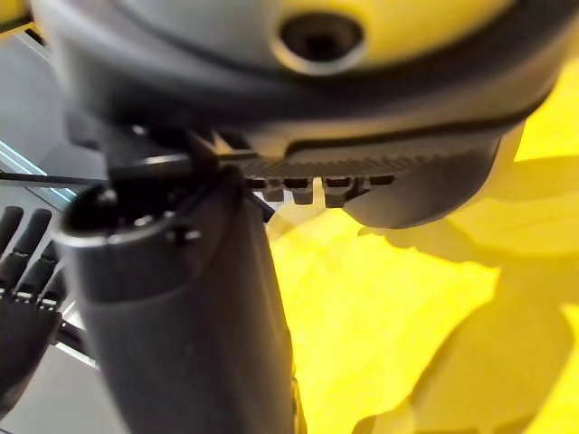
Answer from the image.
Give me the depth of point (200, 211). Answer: 2.0 in
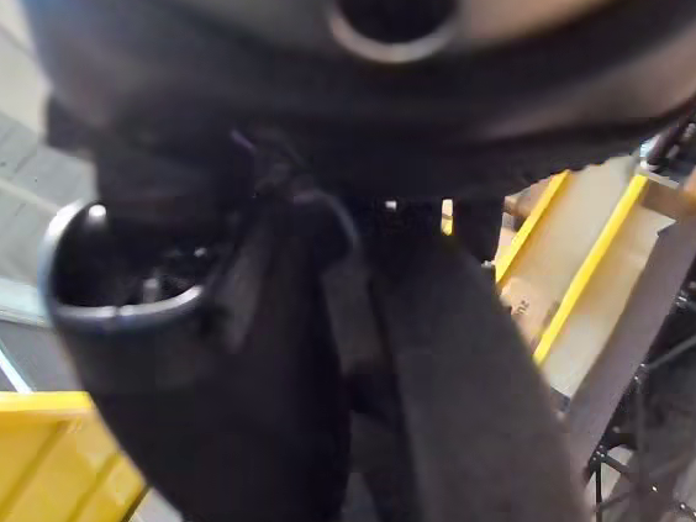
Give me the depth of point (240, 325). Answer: 2.0 in
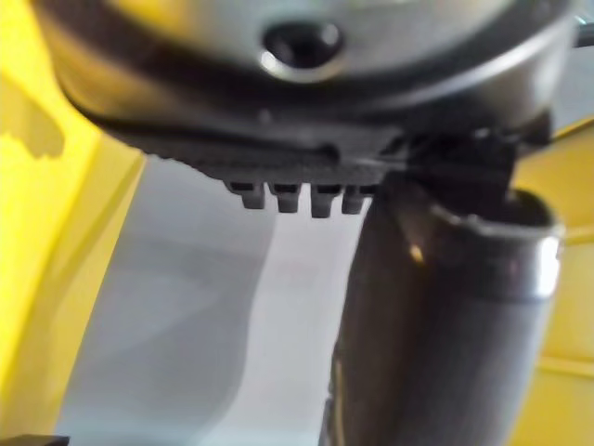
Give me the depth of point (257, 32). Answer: 1.6 in
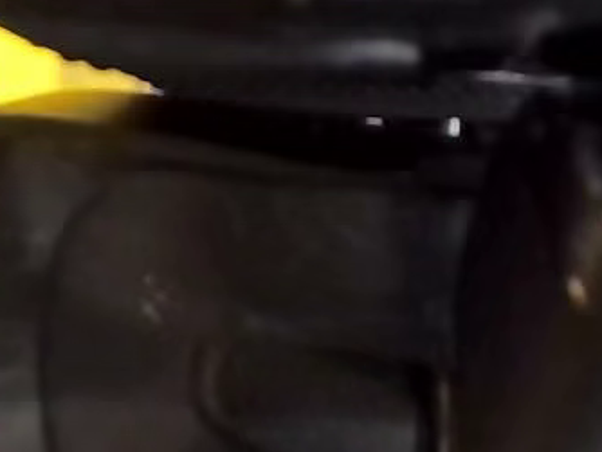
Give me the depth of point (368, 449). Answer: 3.6 in
